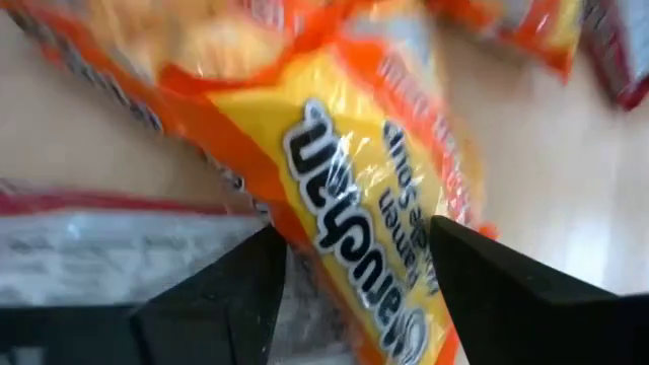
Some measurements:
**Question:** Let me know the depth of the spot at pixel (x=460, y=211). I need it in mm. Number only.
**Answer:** 113

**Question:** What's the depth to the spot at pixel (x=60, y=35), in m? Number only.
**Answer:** 0.093

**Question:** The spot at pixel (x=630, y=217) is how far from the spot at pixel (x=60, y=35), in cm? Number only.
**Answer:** 36.3

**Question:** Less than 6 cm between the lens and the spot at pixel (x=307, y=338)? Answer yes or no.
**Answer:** No

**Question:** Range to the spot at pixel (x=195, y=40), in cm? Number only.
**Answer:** 8.5

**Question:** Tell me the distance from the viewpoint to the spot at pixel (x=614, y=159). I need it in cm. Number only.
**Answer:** 25.7

